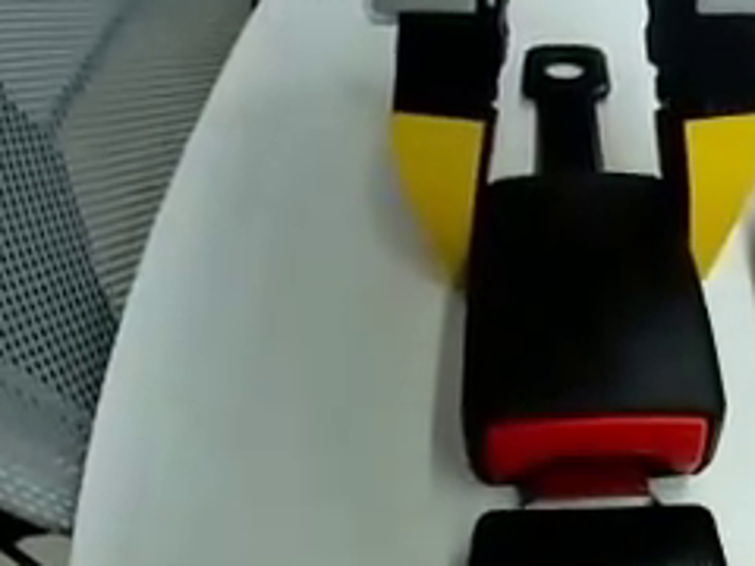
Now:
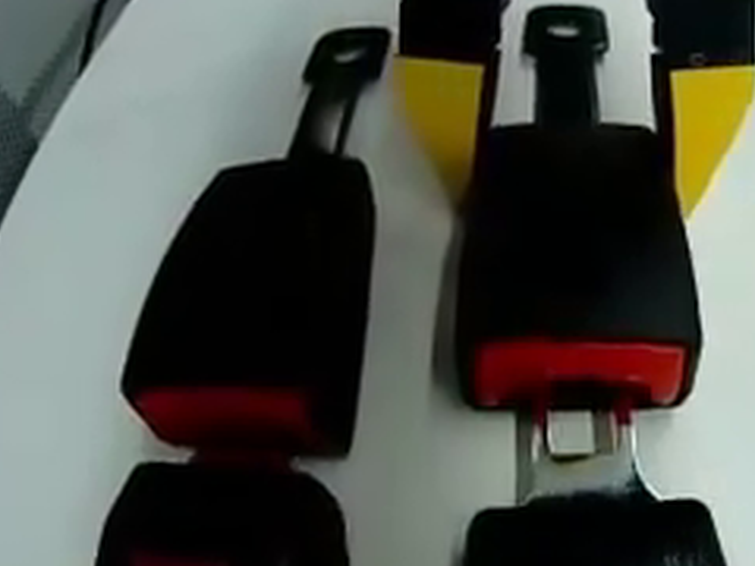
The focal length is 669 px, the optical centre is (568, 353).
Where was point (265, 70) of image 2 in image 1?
hidden
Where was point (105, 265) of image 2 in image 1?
[320, 288]
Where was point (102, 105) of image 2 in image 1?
[262, 107]
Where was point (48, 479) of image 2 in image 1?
[288, 540]
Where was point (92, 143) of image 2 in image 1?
[262, 148]
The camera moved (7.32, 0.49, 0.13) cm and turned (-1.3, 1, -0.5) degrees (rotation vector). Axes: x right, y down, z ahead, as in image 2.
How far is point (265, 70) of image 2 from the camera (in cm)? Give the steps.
In image 1: hidden, so can't triangulate
Estimated depth ≈ 21.1 cm
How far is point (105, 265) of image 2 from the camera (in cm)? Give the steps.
In image 1: (320, 288)
Lens distortion: too large to triangulate
Estimated depth ≈ 16.9 cm
